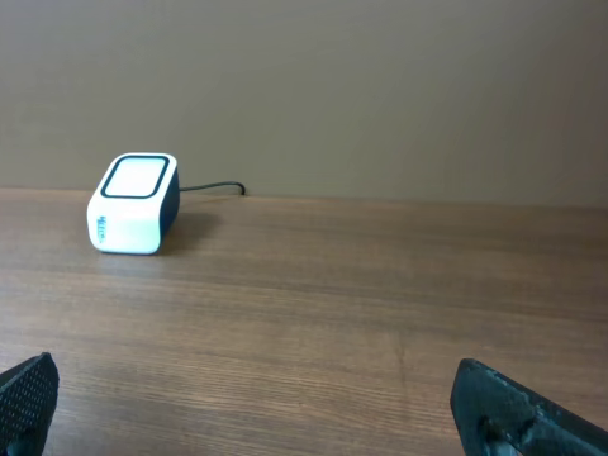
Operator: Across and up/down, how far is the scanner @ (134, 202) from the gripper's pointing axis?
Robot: left by 5.5 in, then down by 3.9 in
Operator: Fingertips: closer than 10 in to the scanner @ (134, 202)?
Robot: no
